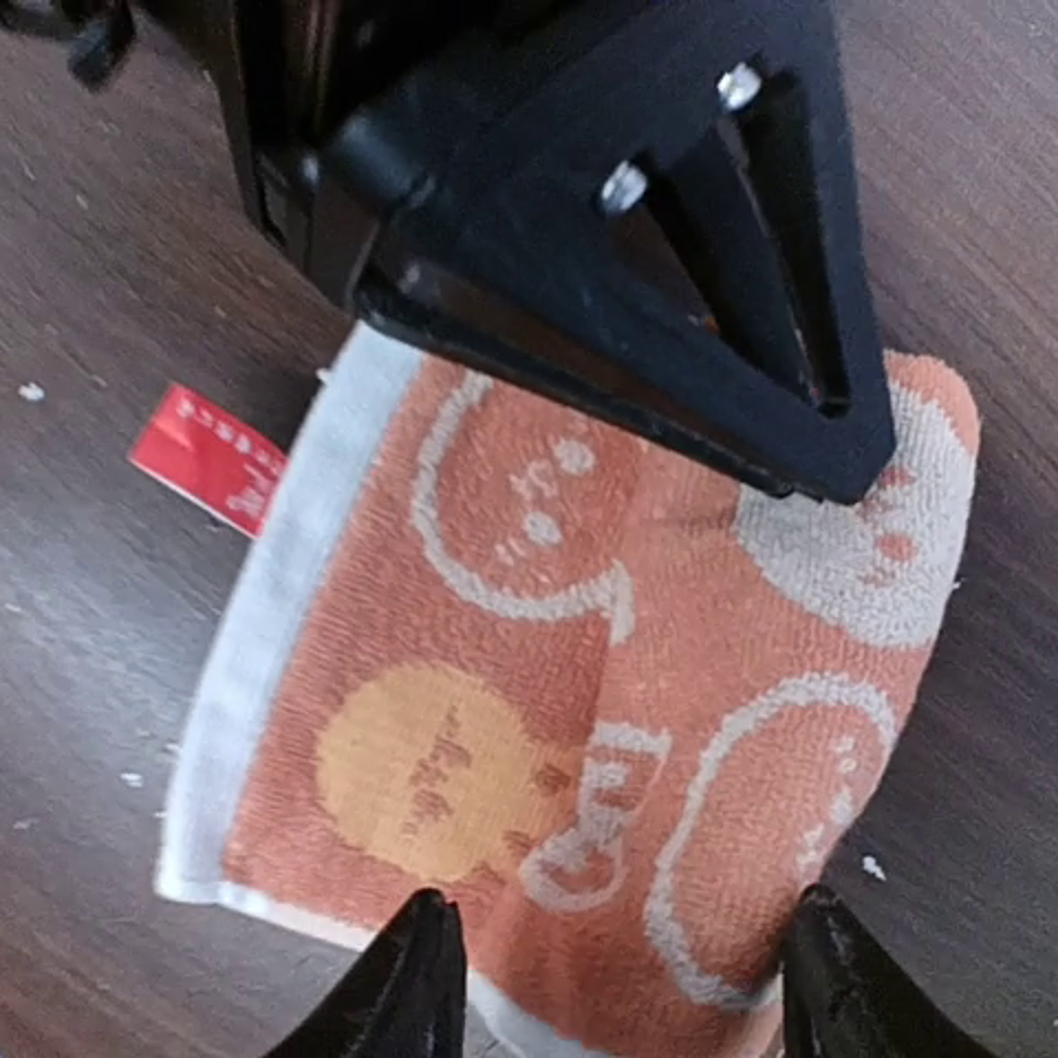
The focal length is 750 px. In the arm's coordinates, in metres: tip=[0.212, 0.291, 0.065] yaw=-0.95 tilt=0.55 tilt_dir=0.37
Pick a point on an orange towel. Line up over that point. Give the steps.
Orange towel: at (558, 706)
Going straight down, the gripper lands at: (609, 892)
Error right in the image ≈ -0.005 m
Error up in the image ≈ 0.027 m
Image right, in the arm's axes = (cos(yaw), sin(yaw)) = (cos(-0.95), sin(-0.95)) = (0.582, -0.813)
Image up, in the arm's axes = (-sin(yaw), cos(yaw)) = (0.813, 0.582)
Move = error right × image right + error up × image up = -0.005 × (0.582, -0.813) + 0.027 × (0.813, 0.582) = (0.019, 0.020) m
Target = tip + move = (0.212, 0.291) + (0.019, 0.020) = (0.231, 0.311) m
Distance to move = √(0.019² + 0.020²) = 0.028 m
Lined up to begin with (within 0.02 m)? 0.028 ≥ 0.02, so no
